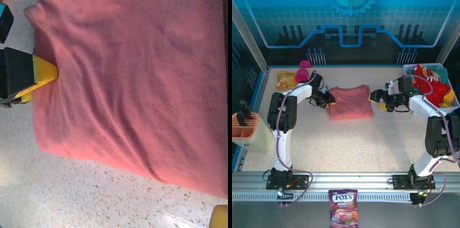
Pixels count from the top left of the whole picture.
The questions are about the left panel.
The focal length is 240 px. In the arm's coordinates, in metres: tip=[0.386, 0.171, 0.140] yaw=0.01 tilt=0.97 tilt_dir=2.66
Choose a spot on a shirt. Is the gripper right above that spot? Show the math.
Shirt: at (146, 83)
Spot straight below the gripper: (213, 175)
Gap right in the image ≈ -0.049 m
Gap up in the image ≈ 0.063 m
Image right, in the arm's axes = (cos(yaw), sin(yaw)) = (cos(0.01), sin(0.01)) = (1.000, 0.010)
Image up, in the arm's axes = (-sin(yaw), cos(yaw)) = (-0.010, 1.000)
Move = gap right × image right + gap up × image up = -0.049 × (1.000, 0.010) + 0.063 × (-0.010, 1.000) = (-0.050, 0.063) m
New position = tip + move = (0.386, 0.171) + (-0.050, 0.063) = (0.336, 0.234) m
Distance to move = √((-0.050)² + 0.063²) = 0.080 m
Lined up (within 0.02 m)? 0.080 ≥ 0.02, so no
